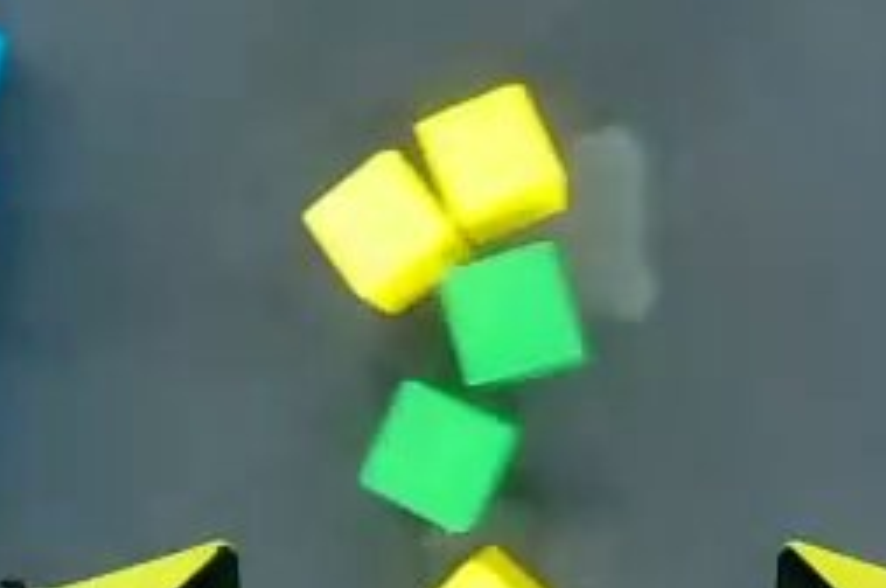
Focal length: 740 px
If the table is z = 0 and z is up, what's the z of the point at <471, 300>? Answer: 1.1 inches
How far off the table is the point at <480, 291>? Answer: 1.1 inches
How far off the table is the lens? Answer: 8.1 inches
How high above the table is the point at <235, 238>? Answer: 0.0 inches
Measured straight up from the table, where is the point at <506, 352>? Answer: 1.1 inches
